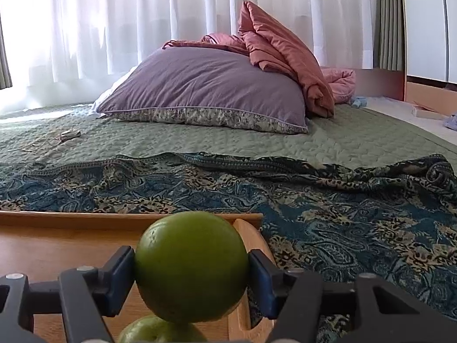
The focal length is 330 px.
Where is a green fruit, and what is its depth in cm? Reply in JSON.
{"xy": [191, 266], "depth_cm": 10.9}
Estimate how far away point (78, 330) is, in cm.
6.3
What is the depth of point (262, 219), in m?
0.34
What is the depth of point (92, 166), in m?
0.55
